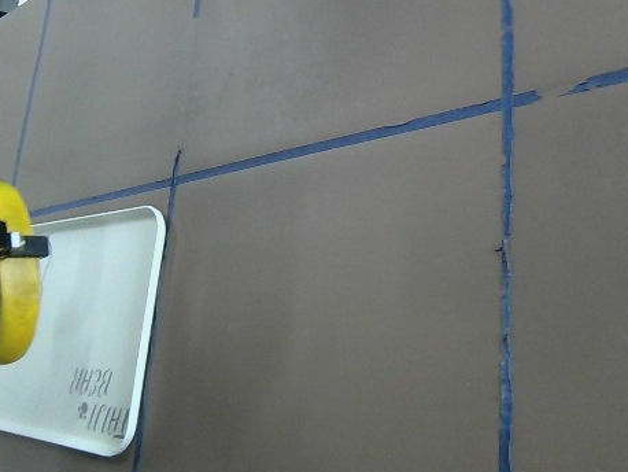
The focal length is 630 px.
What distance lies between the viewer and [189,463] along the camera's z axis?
0.61 m

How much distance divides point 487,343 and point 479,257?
0.06 meters

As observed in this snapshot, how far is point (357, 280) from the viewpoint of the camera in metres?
0.52

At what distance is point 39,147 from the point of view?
0.97m

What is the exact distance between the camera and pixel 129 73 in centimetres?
84.6

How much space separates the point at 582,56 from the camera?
43.2cm

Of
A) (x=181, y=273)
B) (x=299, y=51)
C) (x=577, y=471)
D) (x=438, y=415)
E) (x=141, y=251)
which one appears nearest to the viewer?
(x=577, y=471)

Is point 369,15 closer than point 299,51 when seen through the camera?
Yes

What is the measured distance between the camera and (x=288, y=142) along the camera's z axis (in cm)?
61.5

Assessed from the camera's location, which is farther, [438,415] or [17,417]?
[17,417]

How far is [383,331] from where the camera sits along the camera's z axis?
1.623 ft

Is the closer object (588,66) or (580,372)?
(580,372)

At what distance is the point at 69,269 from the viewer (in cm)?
83.0

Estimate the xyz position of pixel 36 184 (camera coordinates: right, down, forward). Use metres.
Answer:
(-0.399, -0.075, 0.948)

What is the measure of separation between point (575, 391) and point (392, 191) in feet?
0.69

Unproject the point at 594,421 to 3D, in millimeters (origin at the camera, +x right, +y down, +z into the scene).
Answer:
(171, 114, 377)

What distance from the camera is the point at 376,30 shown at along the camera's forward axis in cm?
56.9

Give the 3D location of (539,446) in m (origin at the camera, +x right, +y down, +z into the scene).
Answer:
(0.144, 0.134, 0.396)

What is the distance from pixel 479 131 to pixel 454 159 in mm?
29

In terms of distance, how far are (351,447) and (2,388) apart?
1.908 ft

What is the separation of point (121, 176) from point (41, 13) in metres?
0.46

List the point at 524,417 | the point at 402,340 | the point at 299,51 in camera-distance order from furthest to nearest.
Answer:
1. the point at 299,51
2. the point at 402,340
3. the point at 524,417

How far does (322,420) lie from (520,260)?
207 millimetres
